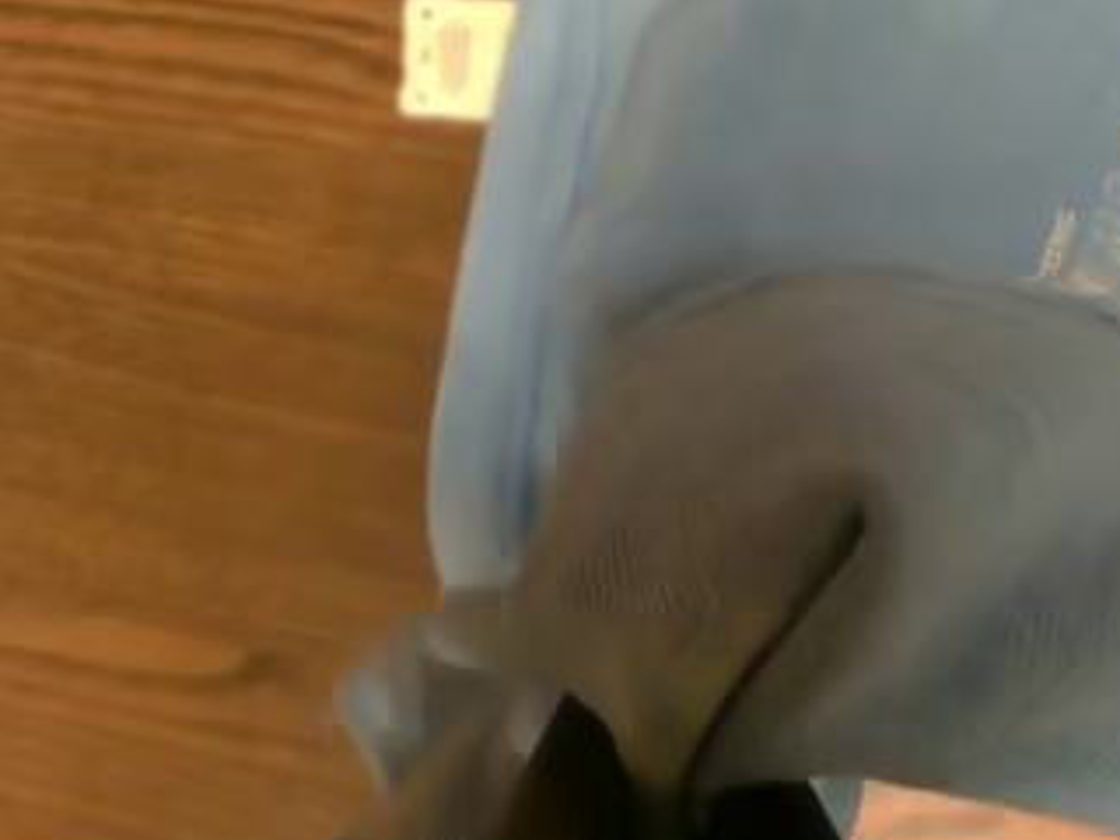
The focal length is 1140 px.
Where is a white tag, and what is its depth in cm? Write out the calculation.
Location: (453, 26)
Opposite edges: (405, 55), (507, 59)
Apparent size = sqrt((507 - 405)^2 + (59 - 55)^2) = 102 px
Actual size ≈ 2.3 cm
Depth = focal length * actual size / apparent size = 1140 * 2.3 / 102 = 25.7 cm
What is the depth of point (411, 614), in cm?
27.6
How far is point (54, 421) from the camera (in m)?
0.283
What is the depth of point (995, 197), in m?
0.225
